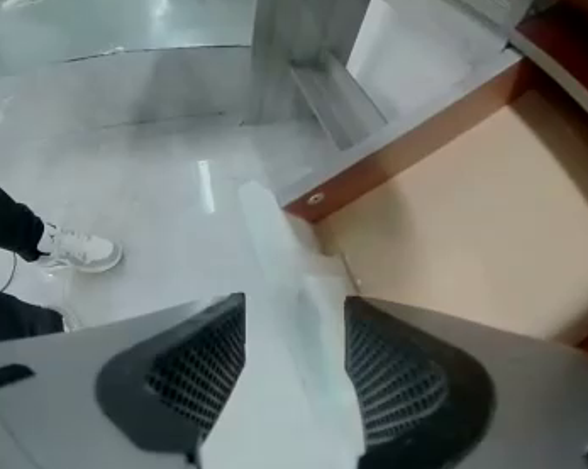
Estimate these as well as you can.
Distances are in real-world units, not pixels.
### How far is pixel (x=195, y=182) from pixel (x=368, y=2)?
76.0 cm

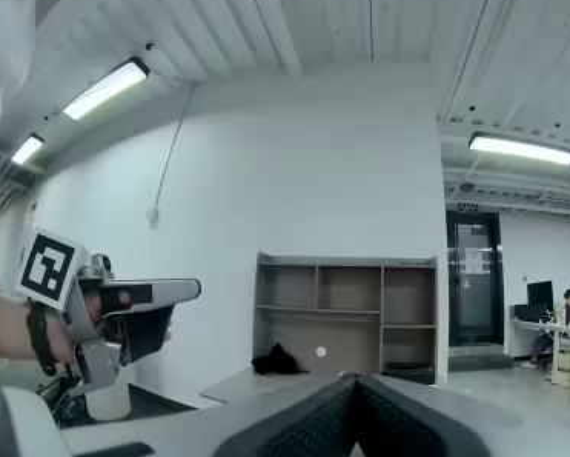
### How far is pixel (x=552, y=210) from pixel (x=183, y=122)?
552.4 cm

